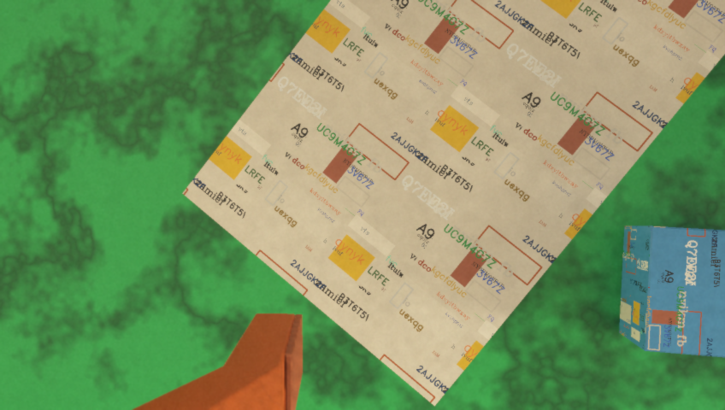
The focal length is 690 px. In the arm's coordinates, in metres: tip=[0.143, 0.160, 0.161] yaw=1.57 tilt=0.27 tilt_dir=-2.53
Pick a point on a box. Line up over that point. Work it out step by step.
Box: pixel (674, 289)
Going straight down, the gripper lands at: (486, 273)
Gap right in the image ≈ 0.091 m
Gap up in the image ≈ -0.002 m
Image right, in the arm's axes = (cos(yaw), sin(yaw)) = (cos(1.57), sin(1.57)) = (0.001, 1.000)
Image up, in the arm's axes = (-sin(yaw), cos(yaw)) = (-1.000, 0.001)
Move = gap right × image right + gap up × image up = 0.091 × (0.001, 1.000) + (-0.002) × (-1.000, 0.001) = (0.002, 0.091) m
Goal = tip + move = (0.143, 0.160) + (0.002, 0.091) = (0.145, 0.251) m
Length of the move = √(0.002² + 0.091²) = 0.091 m
Already lined up (within 0.02 m)? 0.091 ≥ 0.02, so no
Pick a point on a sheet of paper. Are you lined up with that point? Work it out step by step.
Sheet of paper: pixel (448, 156)
Going straight down, the gripper lands at: (486, 273)
Gap right in the image ≈ -0.024 m
Gap up in the image ≈ 0.072 m
Image right, in the arm's axes = (cos(yaw), sin(yaw)) = (cos(1.57), sin(1.57)) = (0.001, 1.000)
Image up, in the arm's axes = (-sin(yaw), cos(yaw)) = (-1.000, 0.001)
Move = gap right × image right + gap up × image up = -0.024 × (0.001, 1.000) + 0.072 × (-1.000, 0.001) = (-0.072, -0.024) m
Goal = tip + move = (0.143, 0.160) + (-0.072, -0.024) = (0.071, 0.136) m
Length of the move = √((-0.072)² + (-0.024)²) = 0.076 m
Lined up (within 0.02 m)? 0.076 ≥ 0.02, so no
